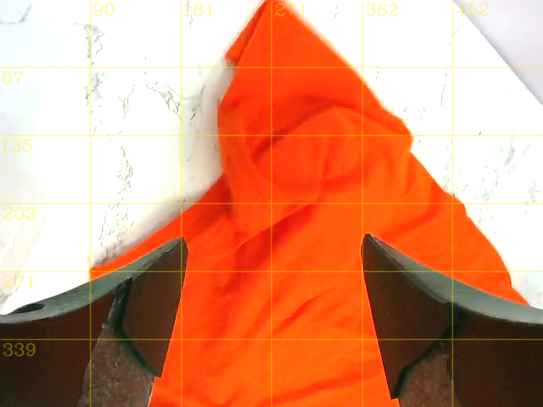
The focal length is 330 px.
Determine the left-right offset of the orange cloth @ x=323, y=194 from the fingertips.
0.045 m to the right
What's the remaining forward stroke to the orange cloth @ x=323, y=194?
about 0.119 m
